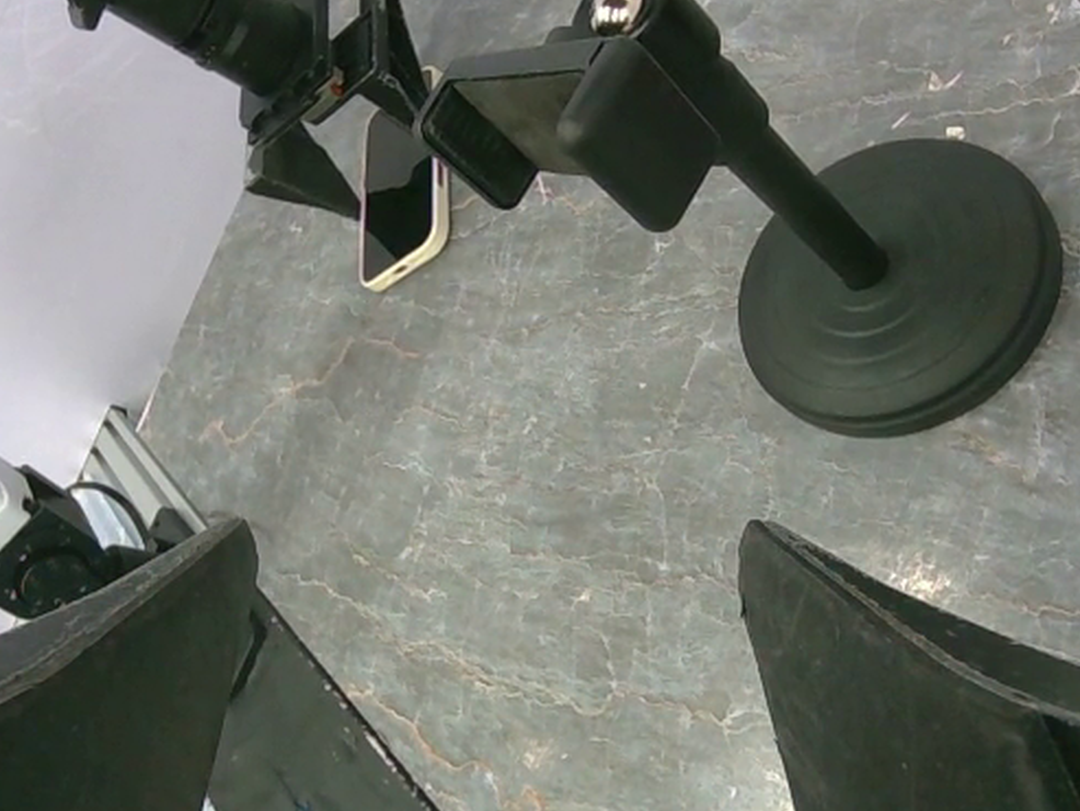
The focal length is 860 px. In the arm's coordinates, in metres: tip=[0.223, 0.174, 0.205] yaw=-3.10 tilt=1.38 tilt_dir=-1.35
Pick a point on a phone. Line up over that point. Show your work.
Phone: at (406, 202)
Where the gripper would land: (899, 669)
Error right in the image ≈ -0.239 m
Error up in the image ≈ 0.316 m
Image right, in the arm's axes = (cos(yaw), sin(yaw)) = (cos(-3.10), sin(-3.10)) = (-0.999, -0.042)
Image up, in the arm's axes = (-sin(yaw), cos(yaw)) = (0.042, -0.999)
Move = error right × image right + error up × image up = -0.239 × (-0.999, -0.042) + 0.316 × (0.042, -0.999) = (0.252, -0.306) m
New position = tip + move = (0.223, 0.174) + (0.252, -0.306) = (0.475, -0.132) m
Distance to move = √(0.252² + (-0.306)²) = 0.396 m
Lined up to begin with (within 0.02 m)? 0.396 ≥ 0.02, so no
